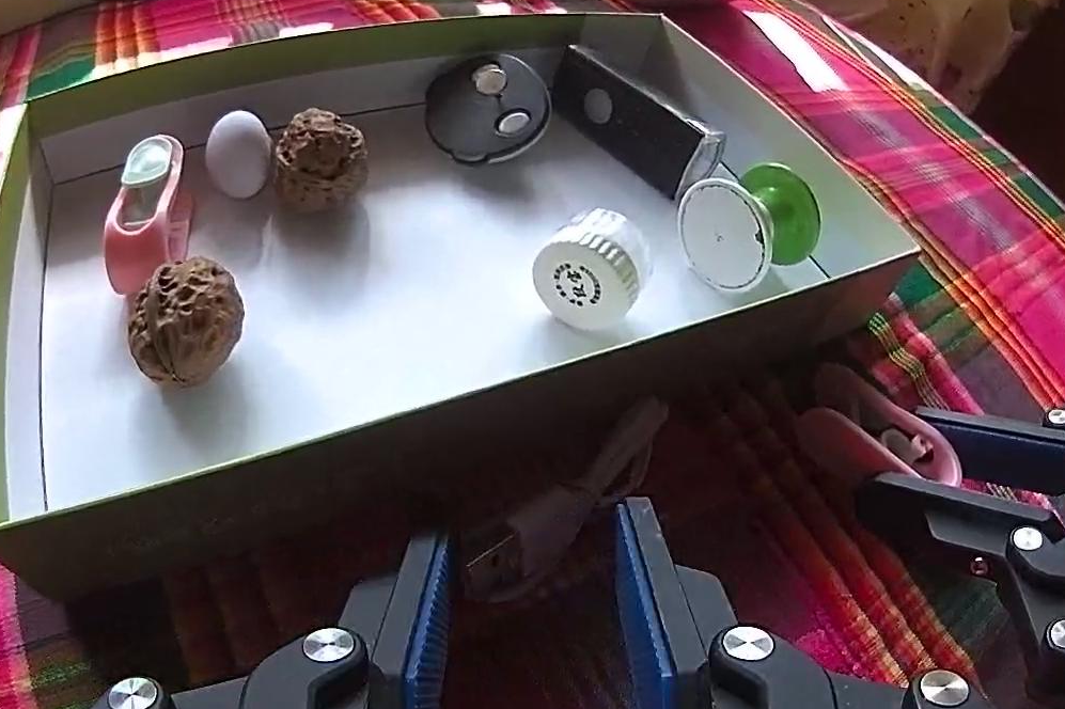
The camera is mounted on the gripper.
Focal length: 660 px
Find the depth of the round white cap. Report lengths in cm.
Approximately 16.1 centimetres

How far should the jaws open to grab the round white cap (cm)?
Approximately 3.1 centimetres

